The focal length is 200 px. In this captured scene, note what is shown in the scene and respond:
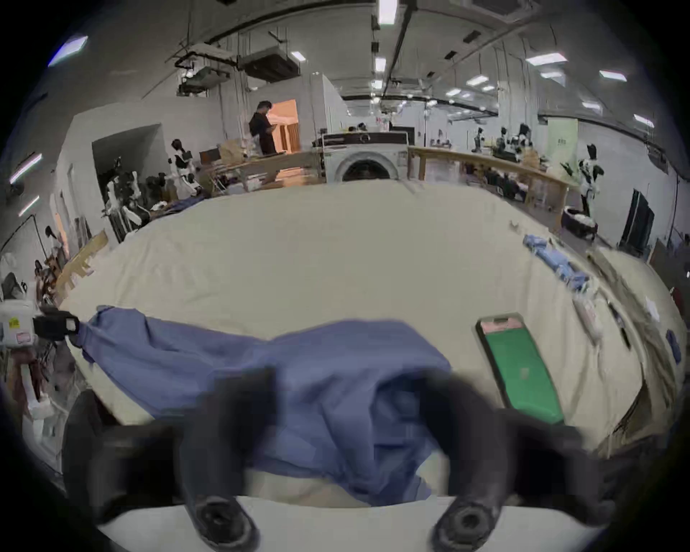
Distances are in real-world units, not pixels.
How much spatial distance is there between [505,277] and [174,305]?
58.7cm

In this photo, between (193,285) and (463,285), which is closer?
(463,285)

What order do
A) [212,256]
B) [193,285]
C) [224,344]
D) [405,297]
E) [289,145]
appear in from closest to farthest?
[224,344] → [405,297] → [193,285] → [212,256] → [289,145]

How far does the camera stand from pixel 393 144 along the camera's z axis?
46.12 inches

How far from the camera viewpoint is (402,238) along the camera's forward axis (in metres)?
0.42

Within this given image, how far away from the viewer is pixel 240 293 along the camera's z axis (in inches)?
11.73

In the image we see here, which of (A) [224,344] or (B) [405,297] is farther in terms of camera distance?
(B) [405,297]

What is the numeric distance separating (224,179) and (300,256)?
4.33 metres

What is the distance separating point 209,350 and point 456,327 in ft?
0.89

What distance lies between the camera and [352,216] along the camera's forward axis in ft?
1.74

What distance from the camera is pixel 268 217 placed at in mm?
586

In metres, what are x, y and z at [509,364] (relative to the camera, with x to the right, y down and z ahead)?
(0.183, 0.098, 0.165)

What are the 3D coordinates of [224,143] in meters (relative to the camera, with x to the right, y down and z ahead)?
(-1.001, -1.108, 1.274)

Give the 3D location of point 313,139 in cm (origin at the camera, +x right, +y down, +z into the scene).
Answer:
(-94.5, -406.8, 517.5)

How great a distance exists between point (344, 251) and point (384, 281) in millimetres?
113

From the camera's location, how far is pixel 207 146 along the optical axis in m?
4.02

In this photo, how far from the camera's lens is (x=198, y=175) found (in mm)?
3523

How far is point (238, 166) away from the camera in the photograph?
136.8cm

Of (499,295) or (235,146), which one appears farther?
(235,146)

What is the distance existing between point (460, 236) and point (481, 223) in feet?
0.47

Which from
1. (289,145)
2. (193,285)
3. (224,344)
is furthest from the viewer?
(289,145)

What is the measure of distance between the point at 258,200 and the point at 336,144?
2.510 ft

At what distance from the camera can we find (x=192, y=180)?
9.425 ft
